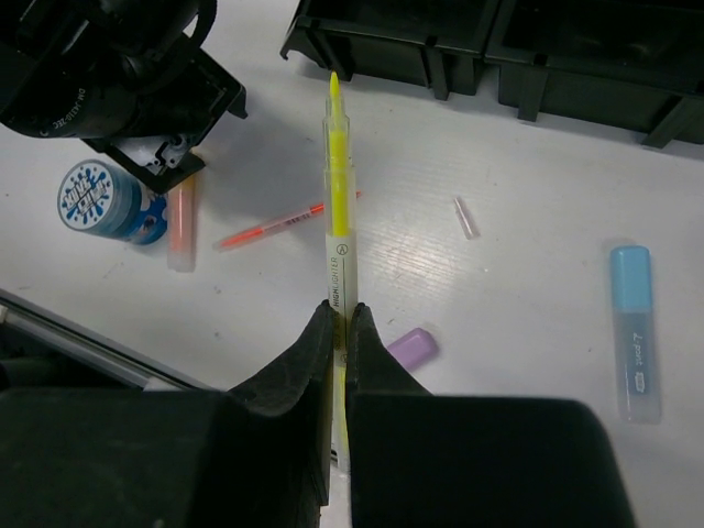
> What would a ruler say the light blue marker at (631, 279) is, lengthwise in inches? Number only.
4.7
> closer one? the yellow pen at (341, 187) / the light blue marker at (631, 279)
yellow pen
